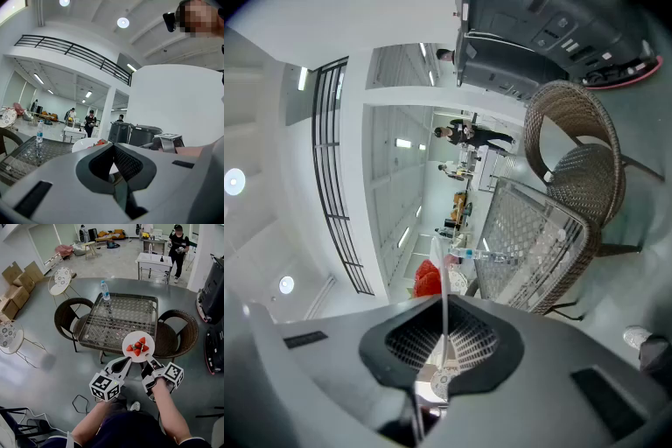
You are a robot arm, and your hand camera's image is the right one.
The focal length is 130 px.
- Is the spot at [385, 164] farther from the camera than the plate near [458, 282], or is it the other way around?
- The spot at [385, 164]
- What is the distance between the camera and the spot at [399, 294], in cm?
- Approx. 391.6 cm
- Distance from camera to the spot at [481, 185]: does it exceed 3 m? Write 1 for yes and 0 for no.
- 0
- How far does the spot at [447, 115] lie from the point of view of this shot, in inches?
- Approx. 211.8 in
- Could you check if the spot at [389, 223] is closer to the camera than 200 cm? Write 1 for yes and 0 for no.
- 0
